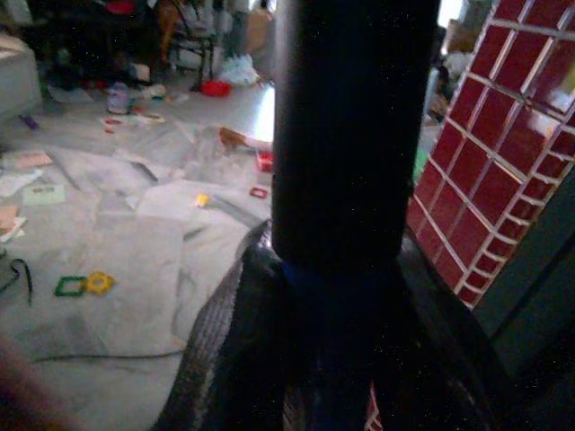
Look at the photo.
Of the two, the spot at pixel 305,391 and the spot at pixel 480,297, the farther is the spot at pixel 480,297.
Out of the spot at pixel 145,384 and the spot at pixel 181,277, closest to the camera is the spot at pixel 145,384.
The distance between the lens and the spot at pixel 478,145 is 0.36 m.
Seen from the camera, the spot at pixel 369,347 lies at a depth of 0.07 m.
